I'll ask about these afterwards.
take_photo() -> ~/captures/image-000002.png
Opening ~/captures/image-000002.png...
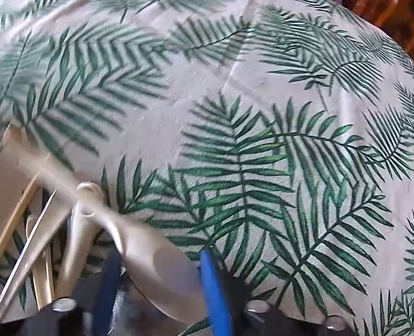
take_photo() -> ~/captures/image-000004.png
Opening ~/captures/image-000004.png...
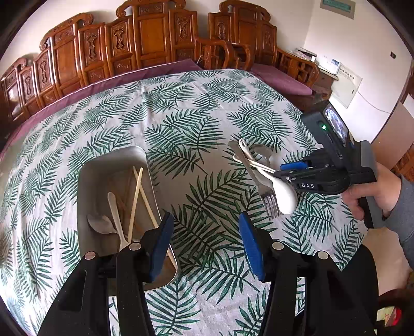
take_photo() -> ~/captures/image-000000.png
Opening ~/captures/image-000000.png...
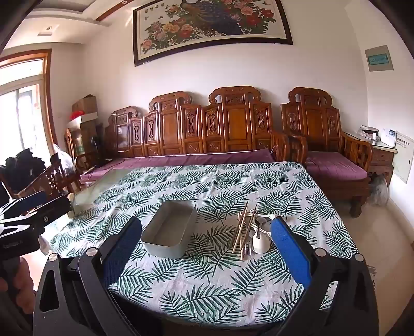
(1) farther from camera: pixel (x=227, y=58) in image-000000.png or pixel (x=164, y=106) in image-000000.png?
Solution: pixel (x=164, y=106) in image-000000.png
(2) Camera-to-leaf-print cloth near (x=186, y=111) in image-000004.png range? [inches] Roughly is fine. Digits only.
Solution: 15
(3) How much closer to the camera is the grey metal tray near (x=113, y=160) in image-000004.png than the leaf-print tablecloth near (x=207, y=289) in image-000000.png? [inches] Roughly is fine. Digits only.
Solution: 2
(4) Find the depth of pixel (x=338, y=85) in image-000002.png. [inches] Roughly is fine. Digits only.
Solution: 9
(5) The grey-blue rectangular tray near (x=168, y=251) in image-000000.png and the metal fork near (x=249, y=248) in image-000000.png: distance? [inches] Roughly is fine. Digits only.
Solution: 8
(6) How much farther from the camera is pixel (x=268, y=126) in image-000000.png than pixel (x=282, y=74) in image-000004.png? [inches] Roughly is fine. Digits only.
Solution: 16
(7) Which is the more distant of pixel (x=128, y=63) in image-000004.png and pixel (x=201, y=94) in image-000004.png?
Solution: pixel (x=128, y=63) in image-000004.png
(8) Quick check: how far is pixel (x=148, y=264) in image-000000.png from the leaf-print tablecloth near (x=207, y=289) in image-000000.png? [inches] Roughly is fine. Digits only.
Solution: 7
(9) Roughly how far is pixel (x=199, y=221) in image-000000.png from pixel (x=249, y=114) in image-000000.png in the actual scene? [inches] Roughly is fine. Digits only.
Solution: 49
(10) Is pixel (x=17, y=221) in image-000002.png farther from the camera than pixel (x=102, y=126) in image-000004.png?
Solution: No.
